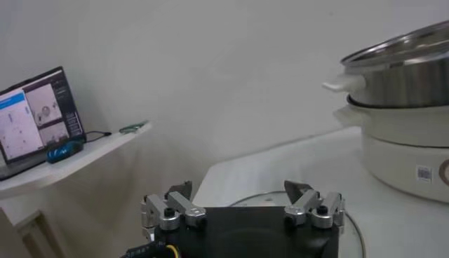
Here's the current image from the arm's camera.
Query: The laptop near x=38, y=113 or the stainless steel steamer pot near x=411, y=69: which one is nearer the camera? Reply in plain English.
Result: I'd say the stainless steel steamer pot.
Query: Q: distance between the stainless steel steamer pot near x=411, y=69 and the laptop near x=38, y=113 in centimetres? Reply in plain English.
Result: Straight line: 95.4cm.
